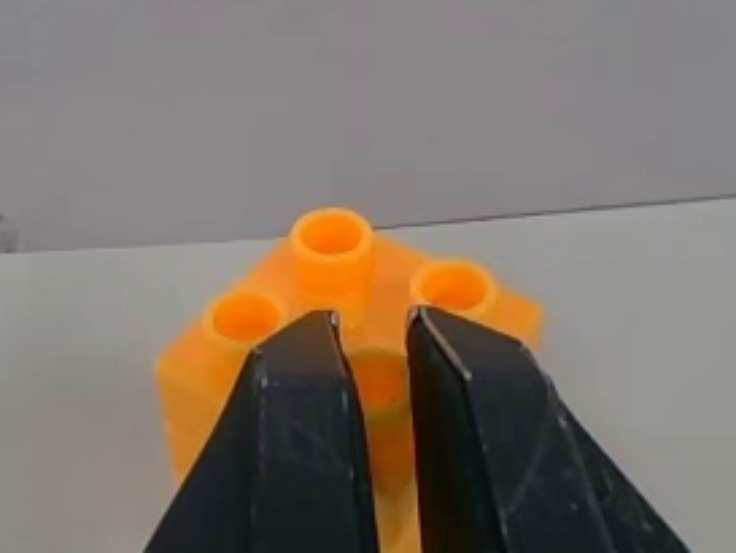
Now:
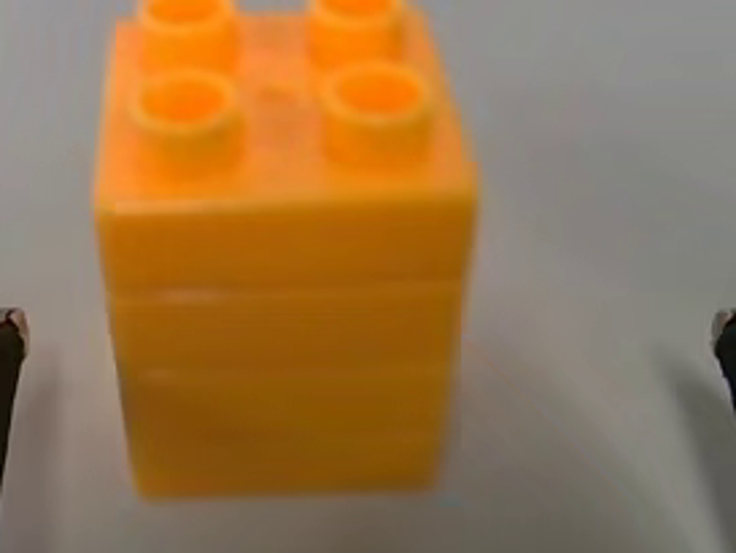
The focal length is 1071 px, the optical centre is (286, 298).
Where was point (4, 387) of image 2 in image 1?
on the gripper
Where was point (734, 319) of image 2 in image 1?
on the gripper
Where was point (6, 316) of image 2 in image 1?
on the gripper
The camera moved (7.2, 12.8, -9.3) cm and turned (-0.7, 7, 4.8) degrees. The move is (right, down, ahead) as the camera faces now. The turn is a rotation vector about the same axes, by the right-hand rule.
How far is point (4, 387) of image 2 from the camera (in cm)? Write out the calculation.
In image 1: it moves with the camera, so can't triangulate
Estimated depth ≈ 9.8 cm
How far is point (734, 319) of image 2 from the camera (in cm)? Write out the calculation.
In image 1: it moves with the camera, so can't triangulate
Estimated depth ≈ 10.2 cm
